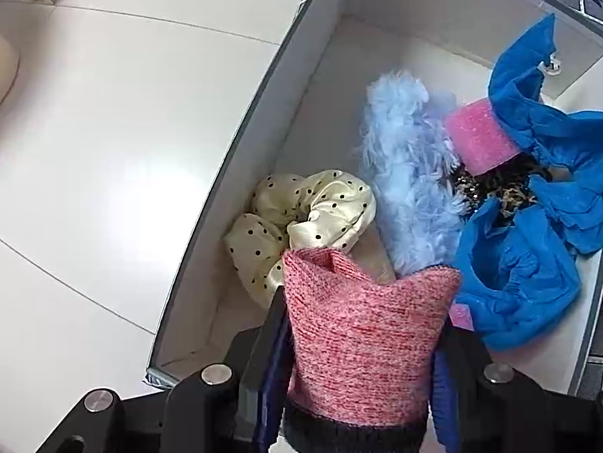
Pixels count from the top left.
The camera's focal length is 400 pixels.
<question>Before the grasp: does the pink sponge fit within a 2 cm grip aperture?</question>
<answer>No.</answer>
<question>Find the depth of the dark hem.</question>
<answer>7.8 cm.</answer>
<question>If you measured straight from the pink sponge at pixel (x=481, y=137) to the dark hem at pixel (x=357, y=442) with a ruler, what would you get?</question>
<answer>19.6 cm.</answer>
